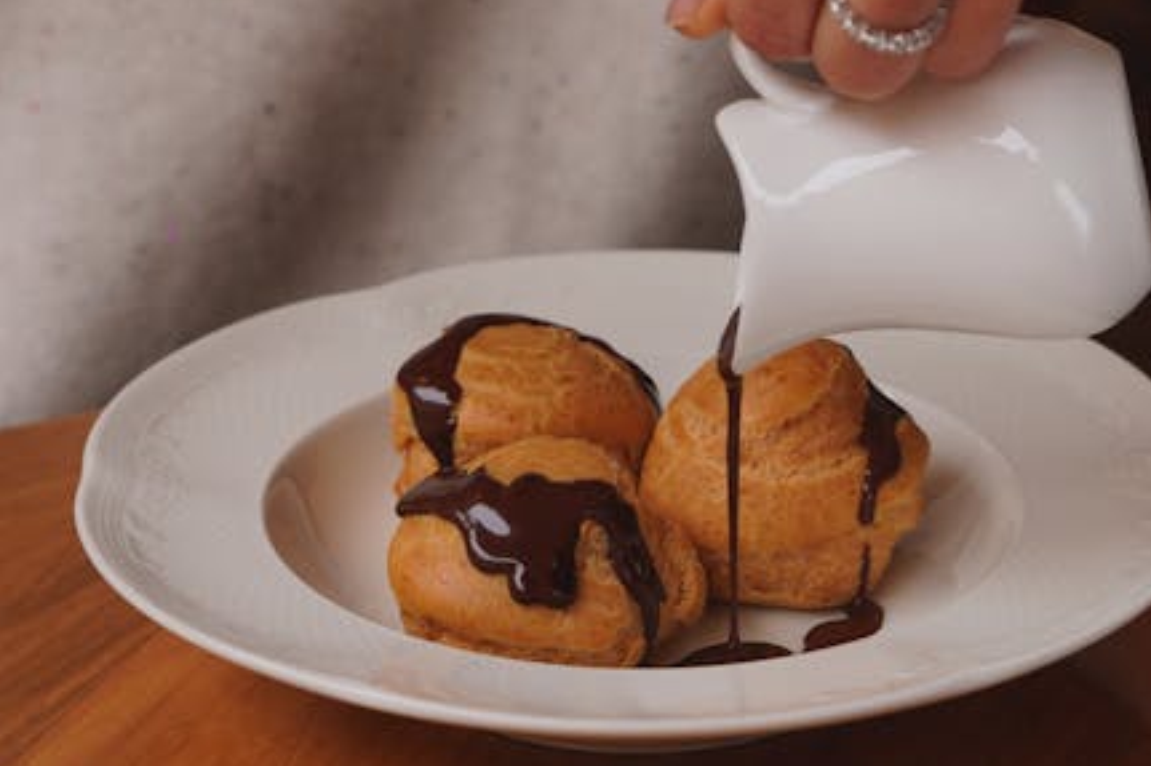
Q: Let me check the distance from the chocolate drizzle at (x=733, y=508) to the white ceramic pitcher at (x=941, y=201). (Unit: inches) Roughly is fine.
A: around 4 in
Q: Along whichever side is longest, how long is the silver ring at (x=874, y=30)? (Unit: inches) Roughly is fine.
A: around 1 in
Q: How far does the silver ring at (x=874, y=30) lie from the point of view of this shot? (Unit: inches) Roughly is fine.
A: around 27 in
